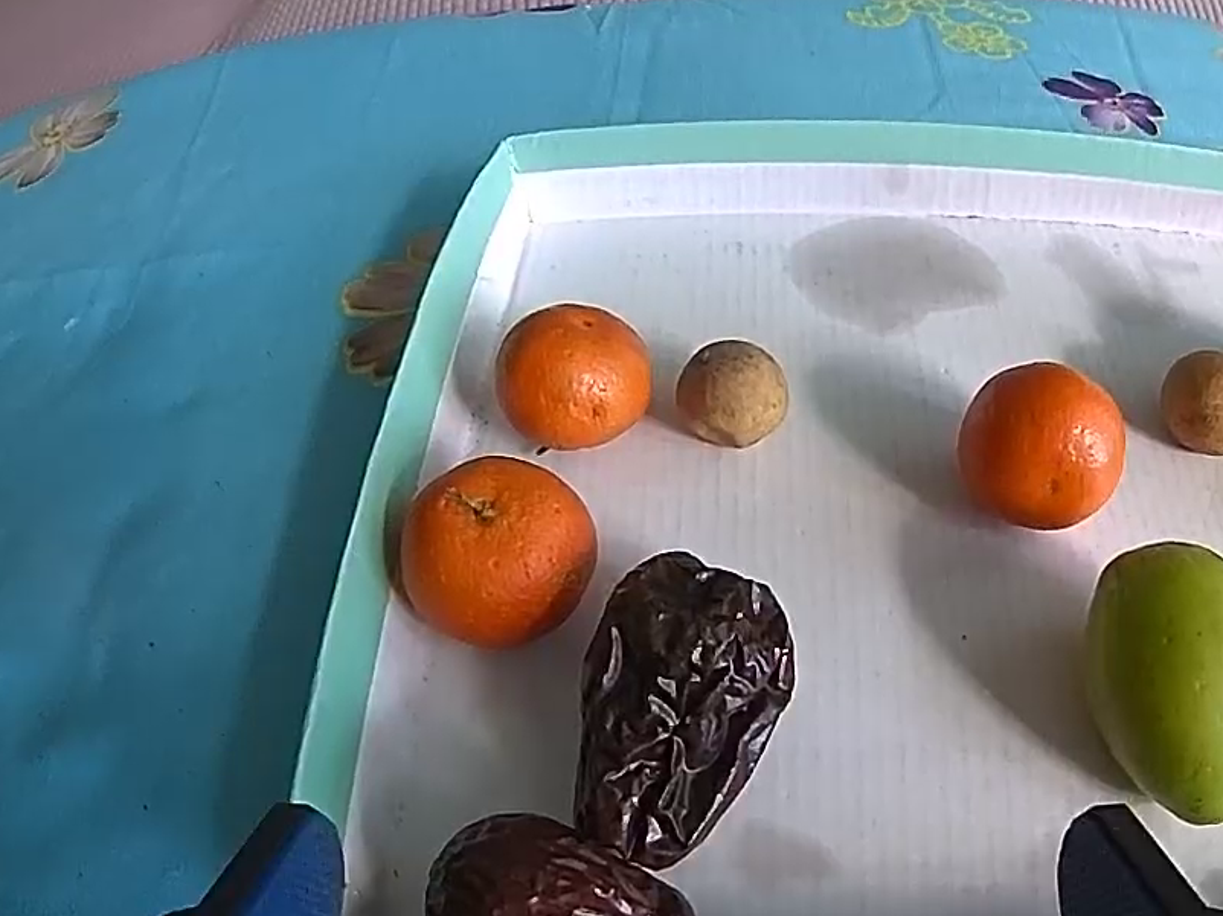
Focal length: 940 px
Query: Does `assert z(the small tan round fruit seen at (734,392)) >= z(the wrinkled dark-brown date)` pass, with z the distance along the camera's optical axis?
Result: yes
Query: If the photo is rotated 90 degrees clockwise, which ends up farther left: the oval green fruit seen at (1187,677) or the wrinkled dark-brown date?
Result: the wrinkled dark-brown date
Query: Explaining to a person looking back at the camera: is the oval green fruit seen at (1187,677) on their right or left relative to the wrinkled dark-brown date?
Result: left
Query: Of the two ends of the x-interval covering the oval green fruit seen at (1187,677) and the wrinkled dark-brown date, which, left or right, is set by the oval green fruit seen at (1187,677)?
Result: right
